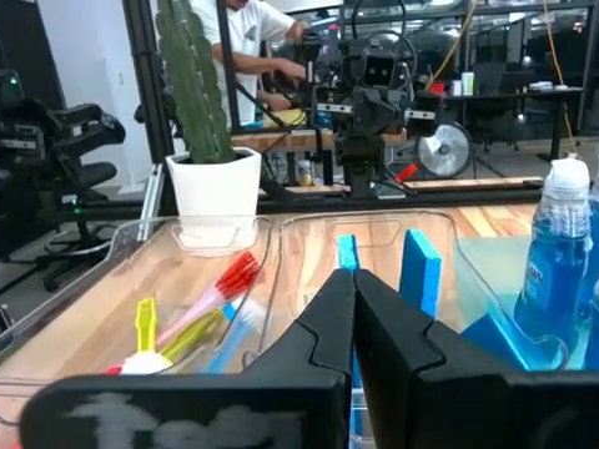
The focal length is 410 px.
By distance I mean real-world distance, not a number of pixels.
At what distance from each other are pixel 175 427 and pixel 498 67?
16.945 ft

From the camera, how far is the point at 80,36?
327.6cm

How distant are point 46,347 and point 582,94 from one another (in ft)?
18.235

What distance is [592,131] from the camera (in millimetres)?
4616

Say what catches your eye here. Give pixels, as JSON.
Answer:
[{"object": "person", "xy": [255, 39]}]

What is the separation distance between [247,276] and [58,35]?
3.669 m

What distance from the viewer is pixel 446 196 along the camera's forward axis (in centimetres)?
74.9

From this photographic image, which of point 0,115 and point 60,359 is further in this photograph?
point 0,115

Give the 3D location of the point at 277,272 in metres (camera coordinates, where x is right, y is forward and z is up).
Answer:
(-0.028, 0.548, -0.064)

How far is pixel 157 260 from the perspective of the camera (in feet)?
2.026

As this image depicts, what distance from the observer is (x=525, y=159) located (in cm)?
454.2

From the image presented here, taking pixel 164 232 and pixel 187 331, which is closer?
pixel 187 331

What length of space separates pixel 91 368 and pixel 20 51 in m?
3.401

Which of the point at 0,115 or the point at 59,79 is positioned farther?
the point at 59,79

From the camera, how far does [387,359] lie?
0.235 ft

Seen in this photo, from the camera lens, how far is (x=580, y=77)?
14.261 ft

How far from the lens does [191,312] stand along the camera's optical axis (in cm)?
40.2

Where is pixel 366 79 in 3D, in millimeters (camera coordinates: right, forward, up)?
(96, 576, 209)
